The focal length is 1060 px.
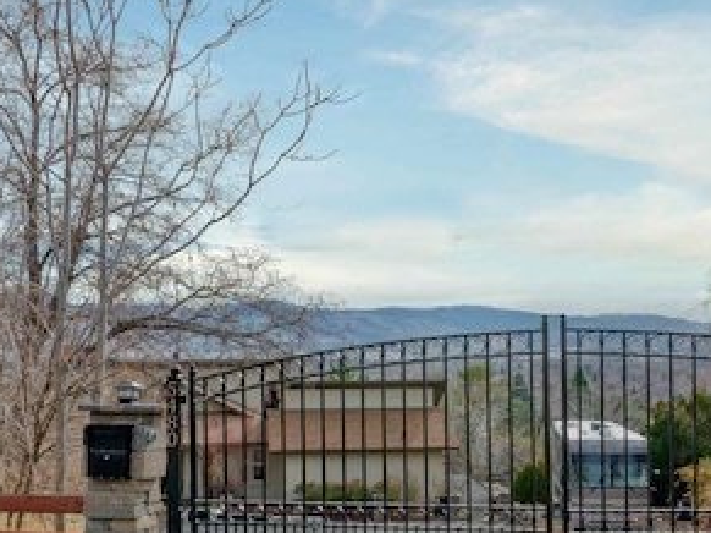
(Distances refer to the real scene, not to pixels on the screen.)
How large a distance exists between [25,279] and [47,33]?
2850 millimetres

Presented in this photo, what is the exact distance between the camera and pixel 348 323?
54.6ft

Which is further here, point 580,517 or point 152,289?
point 152,289

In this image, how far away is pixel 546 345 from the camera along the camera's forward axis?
279 inches

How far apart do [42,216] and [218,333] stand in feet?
12.5

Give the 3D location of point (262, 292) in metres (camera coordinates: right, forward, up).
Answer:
(-1.35, 15.96, -0.39)

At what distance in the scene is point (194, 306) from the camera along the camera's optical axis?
1535cm

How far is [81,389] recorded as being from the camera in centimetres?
1178

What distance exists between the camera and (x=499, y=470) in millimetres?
24031

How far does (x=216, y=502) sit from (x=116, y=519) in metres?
0.95

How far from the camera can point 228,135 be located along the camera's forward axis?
11.7 m

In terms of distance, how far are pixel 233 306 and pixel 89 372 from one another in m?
4.15

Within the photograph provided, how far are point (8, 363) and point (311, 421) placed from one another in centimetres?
807

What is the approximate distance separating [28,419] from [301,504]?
5011mm

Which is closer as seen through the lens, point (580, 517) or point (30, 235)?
point (580, 517)

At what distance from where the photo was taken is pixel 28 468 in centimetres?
1142

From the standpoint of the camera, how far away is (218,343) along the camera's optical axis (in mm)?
15969

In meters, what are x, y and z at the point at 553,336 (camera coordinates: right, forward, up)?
(1.41, 7.47, -0.50)

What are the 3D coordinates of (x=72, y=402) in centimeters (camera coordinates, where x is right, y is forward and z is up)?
(-304, 1181, -148)

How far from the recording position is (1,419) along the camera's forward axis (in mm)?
11661
